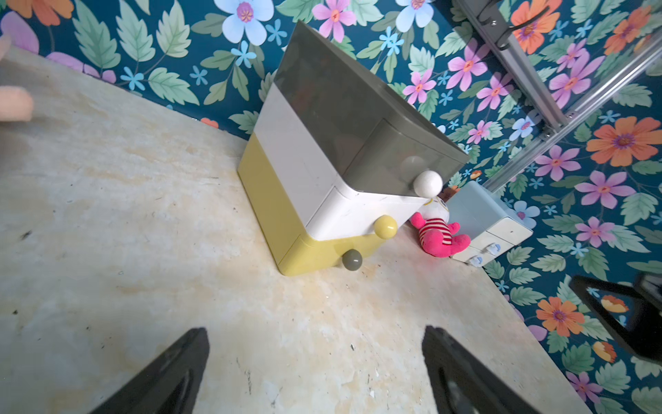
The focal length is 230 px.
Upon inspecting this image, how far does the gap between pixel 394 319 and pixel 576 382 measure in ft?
2.011

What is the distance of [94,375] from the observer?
0.156 meters

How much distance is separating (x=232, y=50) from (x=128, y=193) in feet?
0.916

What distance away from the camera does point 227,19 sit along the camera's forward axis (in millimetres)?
365

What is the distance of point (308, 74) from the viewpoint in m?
0.252

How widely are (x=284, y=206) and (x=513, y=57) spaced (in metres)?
0.576

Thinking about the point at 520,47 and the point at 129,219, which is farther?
the point at 520,47

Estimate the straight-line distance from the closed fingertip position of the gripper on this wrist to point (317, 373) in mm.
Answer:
180

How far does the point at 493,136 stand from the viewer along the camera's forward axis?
0.670 metres

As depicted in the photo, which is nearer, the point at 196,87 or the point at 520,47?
the point at 196,87

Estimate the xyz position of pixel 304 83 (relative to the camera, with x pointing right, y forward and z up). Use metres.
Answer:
(-0.017, 0.257, 0.129)

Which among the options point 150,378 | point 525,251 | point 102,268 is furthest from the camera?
point 525,251

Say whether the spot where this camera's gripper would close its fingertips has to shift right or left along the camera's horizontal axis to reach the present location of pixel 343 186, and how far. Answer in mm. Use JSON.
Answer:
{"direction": "right", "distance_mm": 22}

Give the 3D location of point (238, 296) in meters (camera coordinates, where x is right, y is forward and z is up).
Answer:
(-0.087, 0.246, -0.088)

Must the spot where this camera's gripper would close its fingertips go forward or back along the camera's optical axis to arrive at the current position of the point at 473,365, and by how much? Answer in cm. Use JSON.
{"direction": "back", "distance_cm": 2.5}

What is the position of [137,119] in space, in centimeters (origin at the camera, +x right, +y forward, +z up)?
(-26.8, 33.9, 12.2)

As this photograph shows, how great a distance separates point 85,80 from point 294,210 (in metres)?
0.366

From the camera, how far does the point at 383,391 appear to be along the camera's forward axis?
265mm

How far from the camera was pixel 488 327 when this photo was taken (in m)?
0.504

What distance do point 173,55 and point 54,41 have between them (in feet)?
0.496

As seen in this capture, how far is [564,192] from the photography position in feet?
2.132

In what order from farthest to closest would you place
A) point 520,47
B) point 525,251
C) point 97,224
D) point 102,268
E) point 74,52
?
point 525,251 > point 520,47 > point 74,52 > point 97,224 > point 102,268

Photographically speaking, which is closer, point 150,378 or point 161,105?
point 150,378

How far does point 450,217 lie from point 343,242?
49.3cm

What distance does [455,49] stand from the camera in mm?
488

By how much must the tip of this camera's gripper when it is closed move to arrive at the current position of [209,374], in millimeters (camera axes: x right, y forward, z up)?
(-91, 94, -77)

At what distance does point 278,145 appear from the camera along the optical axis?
0.955ft
